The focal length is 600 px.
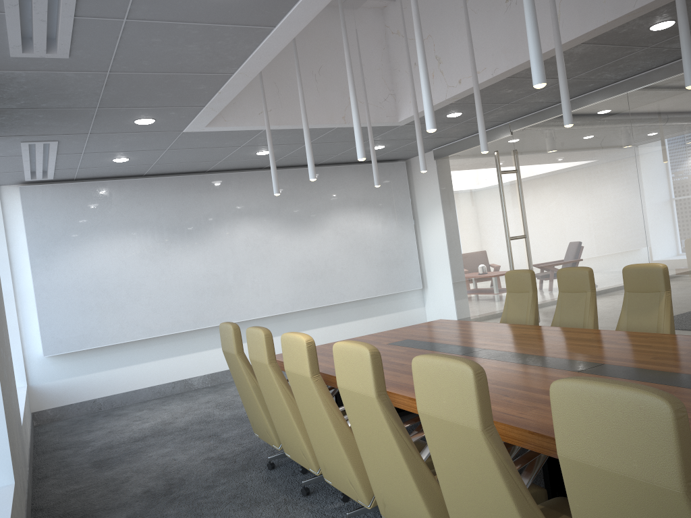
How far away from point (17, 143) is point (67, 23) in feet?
10.7

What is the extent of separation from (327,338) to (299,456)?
20.3 feet

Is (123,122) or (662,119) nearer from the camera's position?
(123,122)

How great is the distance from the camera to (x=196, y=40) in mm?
4198

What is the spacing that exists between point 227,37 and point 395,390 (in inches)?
108

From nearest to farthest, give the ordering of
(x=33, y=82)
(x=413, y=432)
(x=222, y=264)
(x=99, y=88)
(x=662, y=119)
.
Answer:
(x=413, y=432)
(x=33, y=82)
(x=99, y=88)
(x=662, y=119)
(x=222, y=264)

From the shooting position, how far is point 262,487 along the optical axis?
508cm

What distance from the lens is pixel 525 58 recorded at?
586cm

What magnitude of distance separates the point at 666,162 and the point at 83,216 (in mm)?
7889

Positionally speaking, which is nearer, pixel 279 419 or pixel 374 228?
pixel 279 419

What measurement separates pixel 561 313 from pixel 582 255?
2261mm

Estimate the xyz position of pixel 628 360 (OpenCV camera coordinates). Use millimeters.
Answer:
(1920, 689, 4059)

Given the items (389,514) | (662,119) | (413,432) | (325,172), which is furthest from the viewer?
(325,172)

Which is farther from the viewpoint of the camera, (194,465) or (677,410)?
(194,465)

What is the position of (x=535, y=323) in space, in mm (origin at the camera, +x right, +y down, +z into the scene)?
(2109, 716, 6645)

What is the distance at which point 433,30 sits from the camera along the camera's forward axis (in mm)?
7050

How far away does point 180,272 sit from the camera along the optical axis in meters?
9.49

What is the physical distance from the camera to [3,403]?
4196mm

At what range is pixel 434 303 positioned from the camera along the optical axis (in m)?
11.5

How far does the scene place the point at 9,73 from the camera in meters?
4.35

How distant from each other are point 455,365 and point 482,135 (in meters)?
3.67

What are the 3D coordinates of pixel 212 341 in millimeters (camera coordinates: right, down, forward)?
(-2198, 1363, 9870)

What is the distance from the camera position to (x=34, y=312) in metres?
8.70
